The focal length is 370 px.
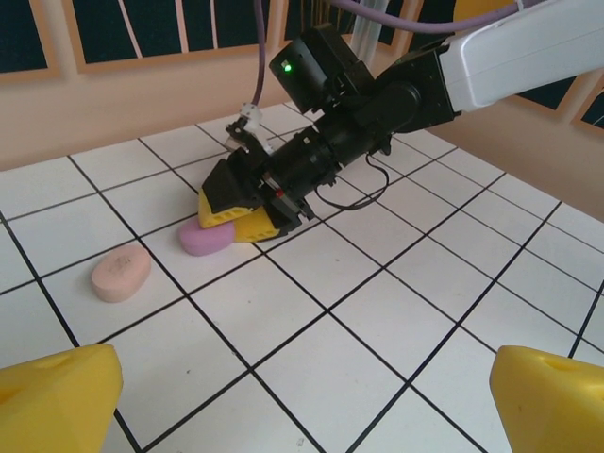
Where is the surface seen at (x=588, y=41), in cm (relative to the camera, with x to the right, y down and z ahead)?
(19.0, -12.3, 24.4)

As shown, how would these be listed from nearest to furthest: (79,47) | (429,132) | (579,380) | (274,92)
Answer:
(579,380)
(79,47)
(274,92)
(429,132)

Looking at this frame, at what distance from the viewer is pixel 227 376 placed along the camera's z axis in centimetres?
31.3

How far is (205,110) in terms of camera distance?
64.2cm

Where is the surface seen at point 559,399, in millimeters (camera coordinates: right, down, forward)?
(48, 32, 69)

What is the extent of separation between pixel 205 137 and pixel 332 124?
12.04 inches

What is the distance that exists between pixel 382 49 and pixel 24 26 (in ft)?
2.16

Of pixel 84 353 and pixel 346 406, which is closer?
pixel 84 353

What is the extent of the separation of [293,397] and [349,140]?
0.24 meters

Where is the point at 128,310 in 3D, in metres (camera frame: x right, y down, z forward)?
(-0.159, 0.076, 0.344)

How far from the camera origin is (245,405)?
0.30 meters

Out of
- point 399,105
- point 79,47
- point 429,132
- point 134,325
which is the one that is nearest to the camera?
point 399,105

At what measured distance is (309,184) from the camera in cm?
37.4

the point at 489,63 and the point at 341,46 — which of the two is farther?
the point at 341,46

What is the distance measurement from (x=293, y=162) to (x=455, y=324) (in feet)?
0.79

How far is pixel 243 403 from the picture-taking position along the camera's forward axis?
11.75 inches

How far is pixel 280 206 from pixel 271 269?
78 millimetres

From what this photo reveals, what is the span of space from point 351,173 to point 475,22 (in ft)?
1.06

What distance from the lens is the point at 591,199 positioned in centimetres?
65.3

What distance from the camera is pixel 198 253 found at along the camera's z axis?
39.9cm

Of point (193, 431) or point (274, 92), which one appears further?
point (274, 92)

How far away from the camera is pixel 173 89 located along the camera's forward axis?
0.58m

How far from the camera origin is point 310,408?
0.998 ft
